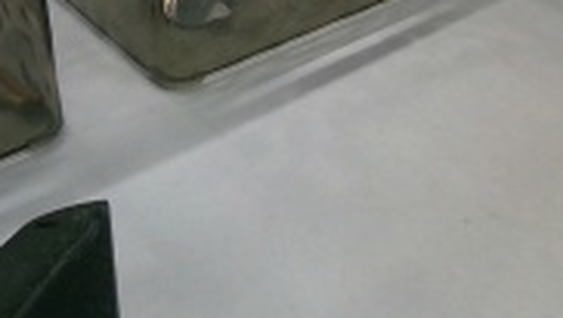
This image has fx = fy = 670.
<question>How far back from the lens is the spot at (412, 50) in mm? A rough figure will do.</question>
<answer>262 mm.</answer>
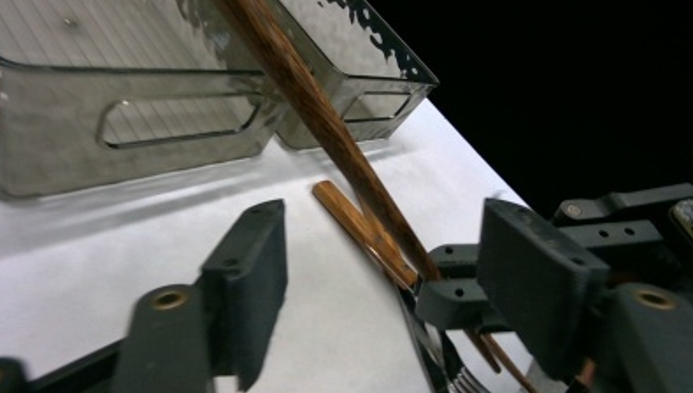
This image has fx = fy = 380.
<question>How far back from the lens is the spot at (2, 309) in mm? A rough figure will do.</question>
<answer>145 mm.</answer>
